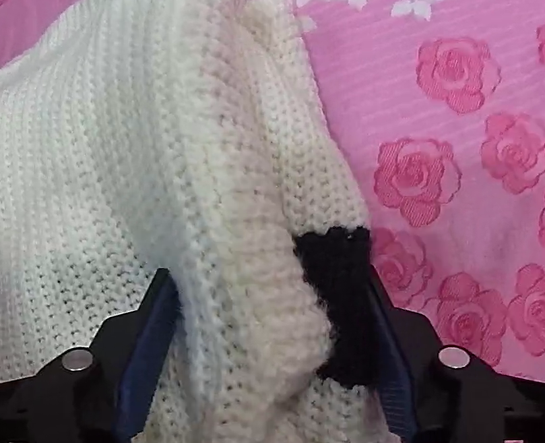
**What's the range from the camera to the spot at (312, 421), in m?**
around 0.10 meters

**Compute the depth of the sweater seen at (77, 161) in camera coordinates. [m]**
around 0.13 meters

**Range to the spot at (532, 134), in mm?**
around 137 millimeters

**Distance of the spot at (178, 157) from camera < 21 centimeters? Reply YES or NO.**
YES

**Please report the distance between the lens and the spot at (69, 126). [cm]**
around 13 centimeters

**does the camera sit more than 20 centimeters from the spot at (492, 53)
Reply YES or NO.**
NO

